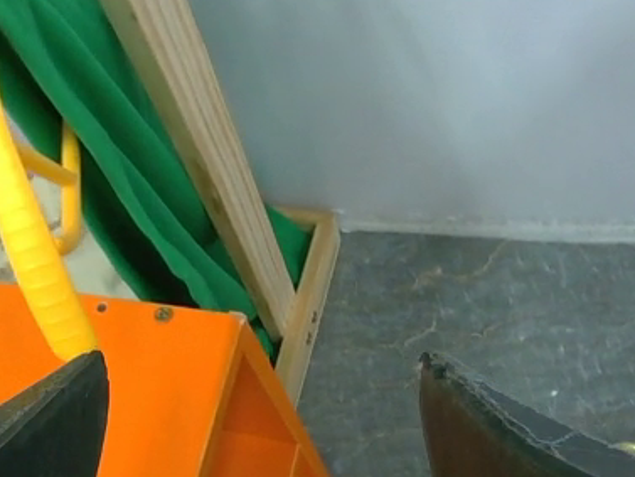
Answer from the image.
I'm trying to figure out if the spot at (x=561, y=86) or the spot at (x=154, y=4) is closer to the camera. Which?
spot at (x=154, y=4)
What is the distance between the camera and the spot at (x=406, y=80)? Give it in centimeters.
54.0
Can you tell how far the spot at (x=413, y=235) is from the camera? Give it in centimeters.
70.3
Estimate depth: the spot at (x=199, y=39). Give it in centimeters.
36.8
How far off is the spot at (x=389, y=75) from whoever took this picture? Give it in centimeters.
53.7
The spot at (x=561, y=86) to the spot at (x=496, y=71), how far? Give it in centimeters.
5.3
